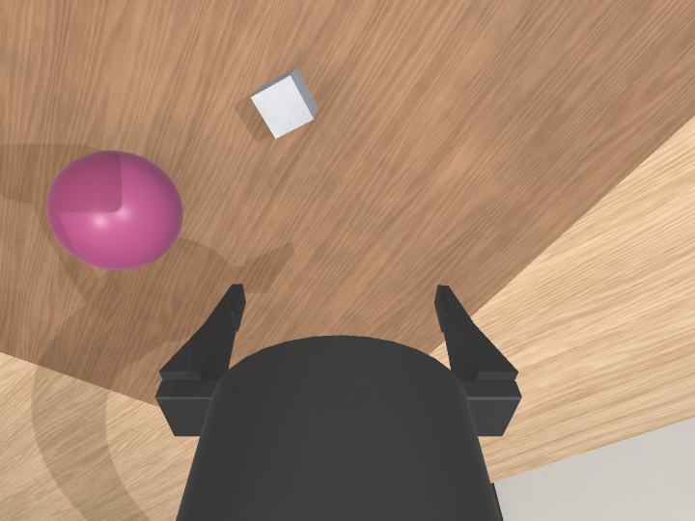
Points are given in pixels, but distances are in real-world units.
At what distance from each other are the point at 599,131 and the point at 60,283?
37.9cm

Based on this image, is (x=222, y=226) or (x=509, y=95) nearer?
(x=509, y=95)

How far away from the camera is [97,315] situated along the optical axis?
32.2 cm

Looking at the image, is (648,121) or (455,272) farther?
(455,272)

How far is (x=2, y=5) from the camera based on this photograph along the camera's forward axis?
0.200 m

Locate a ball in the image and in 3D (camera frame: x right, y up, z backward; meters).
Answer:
(114, 209), at (-0.115, 0.025, -0.197)

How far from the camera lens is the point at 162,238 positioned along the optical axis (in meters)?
0.219

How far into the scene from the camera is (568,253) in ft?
0.898

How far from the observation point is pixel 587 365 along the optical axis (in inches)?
13.30

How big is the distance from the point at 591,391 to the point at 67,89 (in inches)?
17.66

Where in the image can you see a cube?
(285, 102)

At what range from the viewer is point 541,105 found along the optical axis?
218mm

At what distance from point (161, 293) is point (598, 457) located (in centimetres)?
50.0

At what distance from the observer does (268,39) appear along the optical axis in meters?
0.204

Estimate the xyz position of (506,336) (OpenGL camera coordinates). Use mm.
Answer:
(127, -61, -321)

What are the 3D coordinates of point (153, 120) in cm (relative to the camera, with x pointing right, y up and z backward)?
(-11.1, 8.1, -23.0)

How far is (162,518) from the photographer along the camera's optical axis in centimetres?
54.2

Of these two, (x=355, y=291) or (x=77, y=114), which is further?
(x=355, y=291)

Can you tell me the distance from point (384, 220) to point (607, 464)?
1.363 feet
